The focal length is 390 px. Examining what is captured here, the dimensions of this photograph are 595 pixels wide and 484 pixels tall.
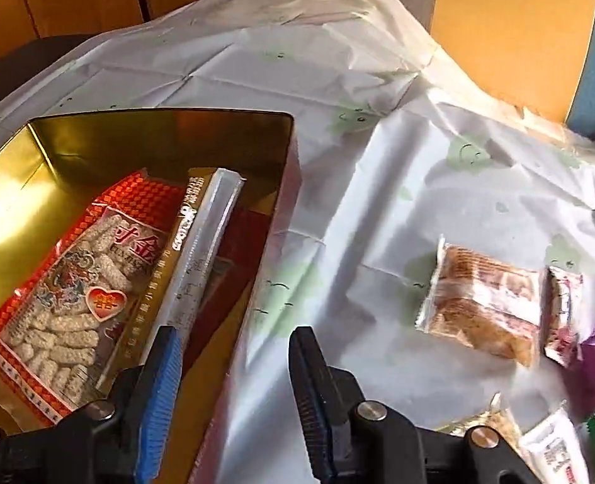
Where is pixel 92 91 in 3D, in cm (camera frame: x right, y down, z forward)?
(-26.2, -19.9, 42.8)

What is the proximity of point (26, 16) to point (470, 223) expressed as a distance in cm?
103.4

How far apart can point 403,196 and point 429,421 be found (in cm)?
16.7

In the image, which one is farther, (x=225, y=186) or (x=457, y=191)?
(x=457, y=191)

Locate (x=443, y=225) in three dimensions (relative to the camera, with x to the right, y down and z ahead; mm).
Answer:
(112, -12, 280)

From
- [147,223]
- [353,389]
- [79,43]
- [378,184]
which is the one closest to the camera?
[353,389]

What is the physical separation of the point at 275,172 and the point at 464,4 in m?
0.73

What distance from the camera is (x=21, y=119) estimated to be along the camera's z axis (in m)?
0.41

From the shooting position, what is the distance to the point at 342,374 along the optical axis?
0.10 m

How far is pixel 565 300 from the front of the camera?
23.0 centimetres

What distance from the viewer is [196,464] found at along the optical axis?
0.432 feet

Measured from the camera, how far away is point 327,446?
7.5 cm

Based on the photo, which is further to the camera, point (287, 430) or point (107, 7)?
point (107, 7)

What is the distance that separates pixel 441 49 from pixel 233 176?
69.4 centimetres

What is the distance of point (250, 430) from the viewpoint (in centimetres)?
19.2

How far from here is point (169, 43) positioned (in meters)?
0.50

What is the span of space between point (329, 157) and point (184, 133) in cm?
12.4

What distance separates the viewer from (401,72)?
44.8cm

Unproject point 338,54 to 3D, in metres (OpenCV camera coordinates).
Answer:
(0.060, -0.240, 0.458)

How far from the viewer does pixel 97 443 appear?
0.06m

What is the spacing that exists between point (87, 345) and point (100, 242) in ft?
0.25

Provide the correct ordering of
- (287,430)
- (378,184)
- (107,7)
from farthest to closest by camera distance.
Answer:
(107,7) > (378,184) > (287,430)
